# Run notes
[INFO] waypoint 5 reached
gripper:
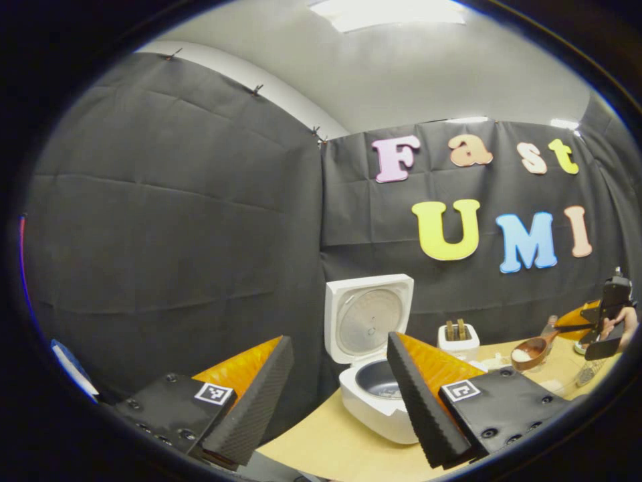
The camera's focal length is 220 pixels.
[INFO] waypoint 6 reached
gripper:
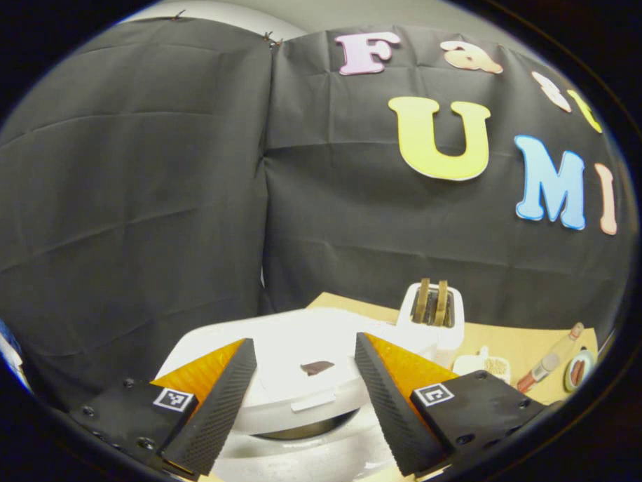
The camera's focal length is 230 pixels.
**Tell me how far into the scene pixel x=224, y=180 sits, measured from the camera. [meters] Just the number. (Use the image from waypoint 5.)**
0.751

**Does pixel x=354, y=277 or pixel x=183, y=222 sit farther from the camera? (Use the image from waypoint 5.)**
pixel x=354, y=277

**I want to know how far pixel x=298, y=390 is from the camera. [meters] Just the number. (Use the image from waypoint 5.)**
0.867

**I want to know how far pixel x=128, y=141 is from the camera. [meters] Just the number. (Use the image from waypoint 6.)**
0.416

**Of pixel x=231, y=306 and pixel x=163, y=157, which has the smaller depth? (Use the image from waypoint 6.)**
pixel x=163, y=157

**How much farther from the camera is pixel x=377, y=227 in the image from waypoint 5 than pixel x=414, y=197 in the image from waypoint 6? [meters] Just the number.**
0.461

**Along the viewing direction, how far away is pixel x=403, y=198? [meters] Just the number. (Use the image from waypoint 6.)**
0.662

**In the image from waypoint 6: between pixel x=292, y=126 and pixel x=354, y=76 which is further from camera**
pixel x=292, y=126

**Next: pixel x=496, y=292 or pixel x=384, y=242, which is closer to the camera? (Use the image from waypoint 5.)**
pixel x=496, y=292

